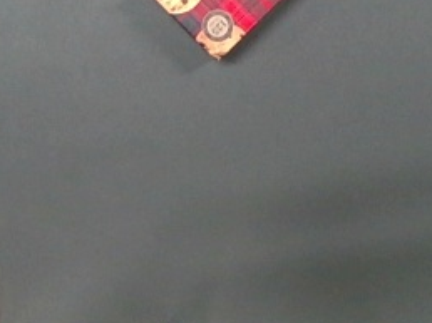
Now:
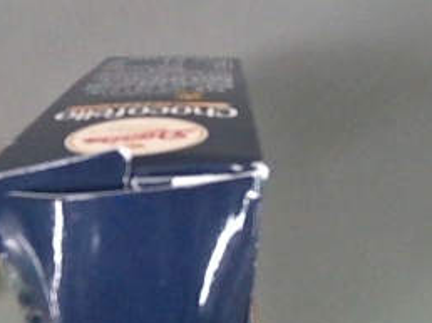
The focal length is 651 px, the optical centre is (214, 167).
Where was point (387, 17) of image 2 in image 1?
[296, 76]
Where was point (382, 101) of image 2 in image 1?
[290, 142]
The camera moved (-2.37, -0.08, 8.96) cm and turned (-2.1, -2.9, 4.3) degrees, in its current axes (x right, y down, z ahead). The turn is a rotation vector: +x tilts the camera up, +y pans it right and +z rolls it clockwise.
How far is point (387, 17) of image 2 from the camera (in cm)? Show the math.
In image 1: (296, 76)
Lens distortion: small
With the camera's turn undone = (296, 76) rotated by (2.1, 2.9, -4.3) degrees = (322, 44)
Parallax in x = 322 − 387 = -65 px
Pixels from centre = 322 − 214 = 108 px
Depth = (focal length × move right − pixels from centre × move ahead) ÷ parallax = (651 × (-2.37) − 108 × 8.96) ÷ (-65) = (-1542.87 − 967.68) ÷ (-65) = -2510.55 ÷ (-65) = 38.6 cm
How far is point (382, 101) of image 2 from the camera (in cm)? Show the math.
In image 1: (290, 142)
Lens distortion: small
With the camera's turn undone = (290, 142) rotated by (2.1, 2.9, -4.3) degrees = (321, 111)
Parallax in x = 321 − 382 = -61 px
Pixels from centre = 321 − 214 = 107 px
Depth = (focal length × move right − pixels from centre × move ahead) ÷ parallax = (651 × (-2.37) − 107 × 8.96) ÷ (-61) = (-1542.87 − 958.72) ÷ (-61) = -2501.59 ÷ (-61) = 41.0 cm
